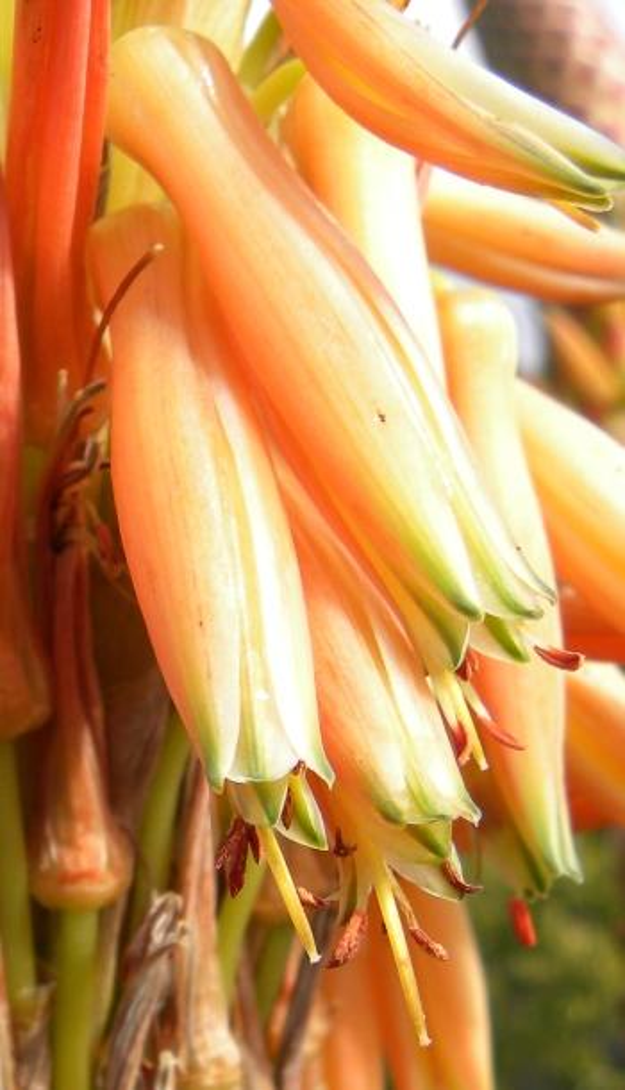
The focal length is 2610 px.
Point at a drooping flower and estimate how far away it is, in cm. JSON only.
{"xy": [204, 520], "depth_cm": 12.3}
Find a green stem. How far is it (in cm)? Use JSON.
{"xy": [159, 821], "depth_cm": 14.3}
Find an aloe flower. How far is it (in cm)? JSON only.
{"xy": [318, 329], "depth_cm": 12.5}
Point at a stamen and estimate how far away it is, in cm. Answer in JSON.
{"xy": [400, 949], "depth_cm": 12.7}
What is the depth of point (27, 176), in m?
0.132
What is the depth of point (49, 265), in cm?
13.3
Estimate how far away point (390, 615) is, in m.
0.127
